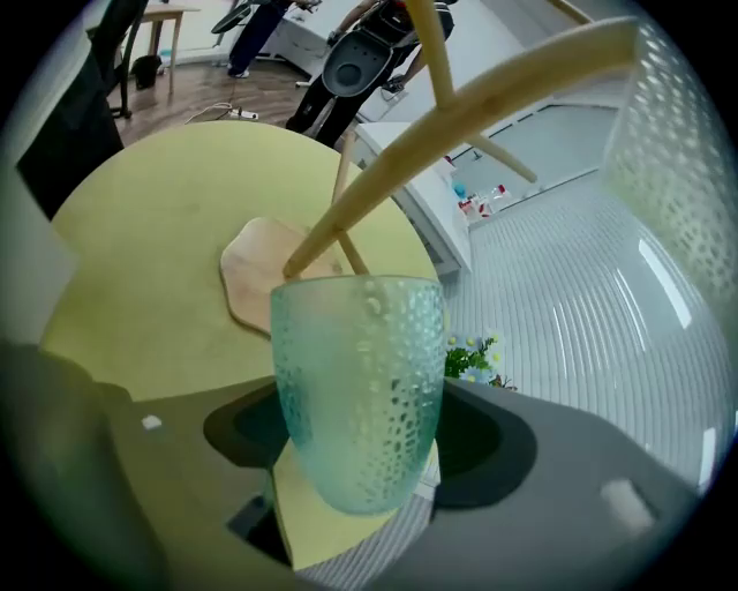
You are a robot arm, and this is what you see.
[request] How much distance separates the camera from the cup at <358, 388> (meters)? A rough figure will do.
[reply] 0.05 m.
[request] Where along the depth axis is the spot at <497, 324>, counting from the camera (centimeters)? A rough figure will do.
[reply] 45 cm.
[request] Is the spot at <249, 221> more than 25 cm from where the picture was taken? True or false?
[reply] False.
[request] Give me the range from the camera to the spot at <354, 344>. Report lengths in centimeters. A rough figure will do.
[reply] 5 cm.
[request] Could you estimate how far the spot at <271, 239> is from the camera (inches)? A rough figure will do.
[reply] 7 in.
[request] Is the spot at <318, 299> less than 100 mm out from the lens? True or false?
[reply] True.
